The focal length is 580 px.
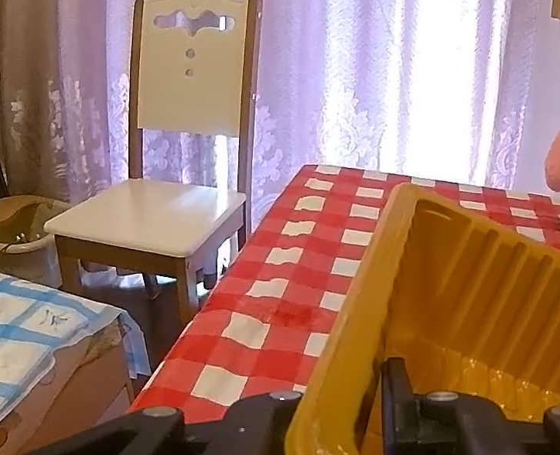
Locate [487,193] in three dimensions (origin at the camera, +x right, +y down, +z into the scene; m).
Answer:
(0.231, -0.038, 0.617)

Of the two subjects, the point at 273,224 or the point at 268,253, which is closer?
the point at 268,253

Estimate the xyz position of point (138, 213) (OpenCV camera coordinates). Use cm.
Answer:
(-35.6, -3.4, 142.3)

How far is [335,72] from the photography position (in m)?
1.469

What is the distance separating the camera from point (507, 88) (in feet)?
4.489

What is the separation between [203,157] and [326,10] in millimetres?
531

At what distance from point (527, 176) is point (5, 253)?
1434 millimetres

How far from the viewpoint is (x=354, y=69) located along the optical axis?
1457mm

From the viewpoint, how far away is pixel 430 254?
26.1 cm

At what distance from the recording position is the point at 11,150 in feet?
6.302

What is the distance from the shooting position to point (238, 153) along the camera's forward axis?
1540 millimetres

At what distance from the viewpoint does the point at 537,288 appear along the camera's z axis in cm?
24.9

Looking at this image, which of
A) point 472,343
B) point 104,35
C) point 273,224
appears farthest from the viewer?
point 104,35

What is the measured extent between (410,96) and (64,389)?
110.1 cm

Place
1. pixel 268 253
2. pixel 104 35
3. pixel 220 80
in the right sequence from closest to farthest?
pixel 268 253, pixel 220 80, pixel 104 35

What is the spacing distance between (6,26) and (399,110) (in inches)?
52.17

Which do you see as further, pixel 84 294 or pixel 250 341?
pixel 84 294

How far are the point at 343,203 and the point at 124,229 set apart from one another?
2.878 feet

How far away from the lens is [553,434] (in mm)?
82

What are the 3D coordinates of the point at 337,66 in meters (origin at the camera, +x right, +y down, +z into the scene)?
(0.143, -0.421, 1.463)

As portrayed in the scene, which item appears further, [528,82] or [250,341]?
[528,82]

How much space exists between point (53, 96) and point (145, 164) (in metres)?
0.418

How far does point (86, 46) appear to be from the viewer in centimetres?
162.9
